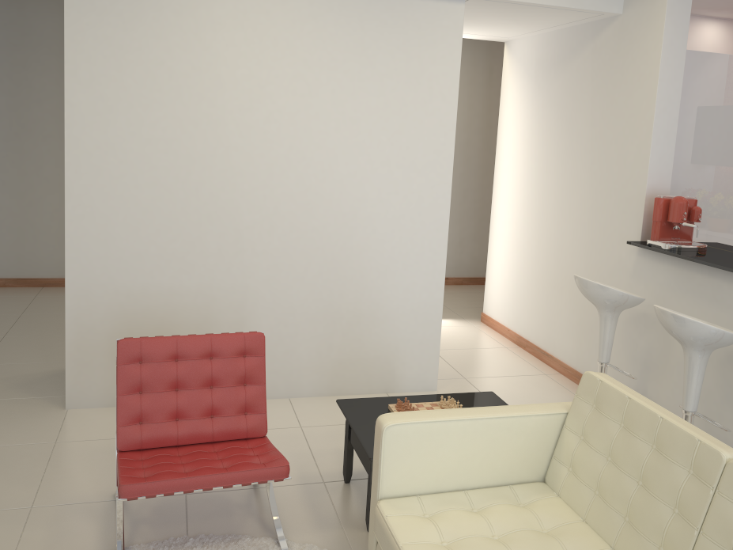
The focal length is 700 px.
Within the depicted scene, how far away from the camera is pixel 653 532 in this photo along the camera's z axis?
7.65ft

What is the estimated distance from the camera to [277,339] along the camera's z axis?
475cm

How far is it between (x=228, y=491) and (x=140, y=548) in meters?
0.59

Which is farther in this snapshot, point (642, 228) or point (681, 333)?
point (642, 228)

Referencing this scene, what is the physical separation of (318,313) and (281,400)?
0.64 metres

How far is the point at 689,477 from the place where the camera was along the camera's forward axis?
7.42 ft

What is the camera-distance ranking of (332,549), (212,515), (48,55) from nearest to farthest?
(332,549) < (212,515) < (48,55)

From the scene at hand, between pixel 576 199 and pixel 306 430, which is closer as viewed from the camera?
pixel 306 430

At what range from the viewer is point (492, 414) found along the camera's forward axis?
112 inches

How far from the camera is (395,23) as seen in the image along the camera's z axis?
14.8 feet

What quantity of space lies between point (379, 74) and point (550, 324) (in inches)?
102

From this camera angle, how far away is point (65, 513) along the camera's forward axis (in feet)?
11.0

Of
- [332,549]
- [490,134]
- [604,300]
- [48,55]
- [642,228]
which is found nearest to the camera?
[332,549]

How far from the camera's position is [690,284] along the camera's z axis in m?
4.24

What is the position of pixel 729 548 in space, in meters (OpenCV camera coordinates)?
(1.05, 0.79, 2.07)

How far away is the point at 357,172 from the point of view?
465cm

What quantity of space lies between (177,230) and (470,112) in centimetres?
496

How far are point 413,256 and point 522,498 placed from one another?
2.31 m

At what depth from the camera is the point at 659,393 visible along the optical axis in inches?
179

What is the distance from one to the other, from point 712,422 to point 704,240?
1803 mm

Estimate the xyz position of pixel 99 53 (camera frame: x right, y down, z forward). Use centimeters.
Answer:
(-158, -131, 410)

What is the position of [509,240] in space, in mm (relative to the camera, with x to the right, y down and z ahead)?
(1340, -319, 6528)

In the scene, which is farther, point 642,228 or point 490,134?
point 490,134
